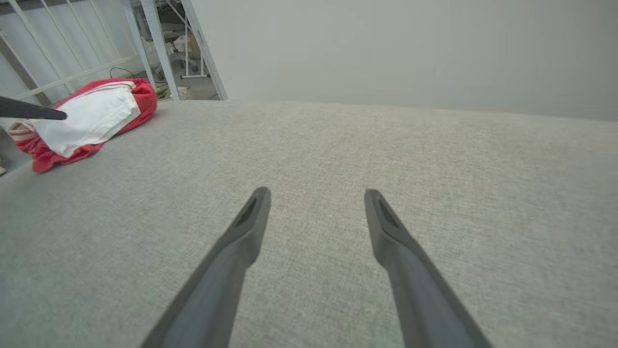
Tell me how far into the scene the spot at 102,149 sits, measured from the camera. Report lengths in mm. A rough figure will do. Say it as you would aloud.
Three hundred twenty-seven millimetres.
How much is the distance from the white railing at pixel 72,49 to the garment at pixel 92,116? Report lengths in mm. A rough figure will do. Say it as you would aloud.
Two thousand eight hundred twenty-one millimetres.
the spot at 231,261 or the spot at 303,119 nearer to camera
The spot at 231,261.
